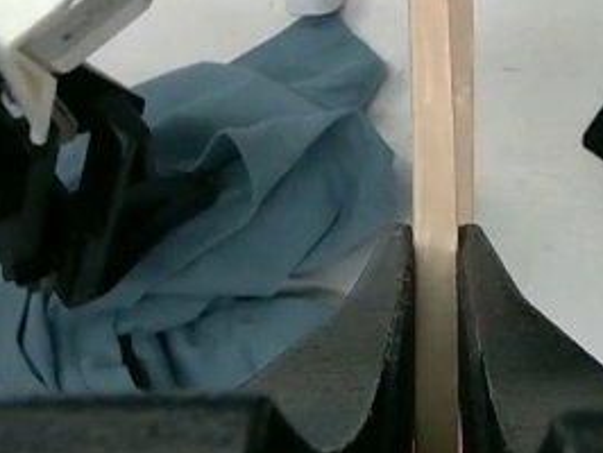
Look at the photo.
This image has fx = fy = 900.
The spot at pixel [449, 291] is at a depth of 12.6 cm.
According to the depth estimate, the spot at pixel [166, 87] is 48.9 cm from the camera.
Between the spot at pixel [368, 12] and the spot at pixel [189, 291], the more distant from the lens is the spot at pixel [368, 12].
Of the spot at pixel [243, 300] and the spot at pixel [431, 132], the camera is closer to the spot at pixel [431, 132].
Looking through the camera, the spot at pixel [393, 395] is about 8.0 cm away.
